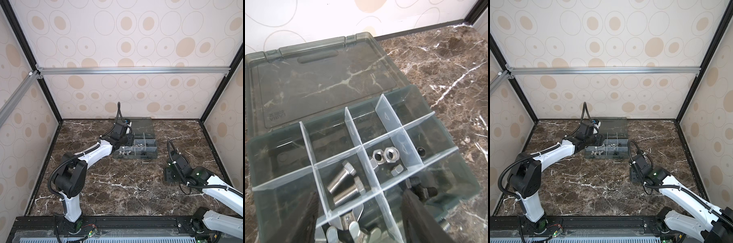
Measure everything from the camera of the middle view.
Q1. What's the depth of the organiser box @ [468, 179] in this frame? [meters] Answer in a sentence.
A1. From the lens, the organiser box @ [468, 179] is about 0.229 m away.

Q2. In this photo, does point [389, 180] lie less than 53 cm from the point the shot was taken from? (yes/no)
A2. Yes

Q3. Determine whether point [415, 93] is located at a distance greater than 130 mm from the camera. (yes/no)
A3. Yes

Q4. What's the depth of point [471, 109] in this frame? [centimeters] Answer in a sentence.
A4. The z-distance from the camera to point [471, 109] is 34.2 cm.

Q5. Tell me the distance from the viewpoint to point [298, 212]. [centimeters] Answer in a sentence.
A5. In camera coordinates, point [298, 212] has a depth of 7.2 cm.

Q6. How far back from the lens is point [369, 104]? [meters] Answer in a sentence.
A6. Measured from the camera, point [369, 104] is 0.252 m away.

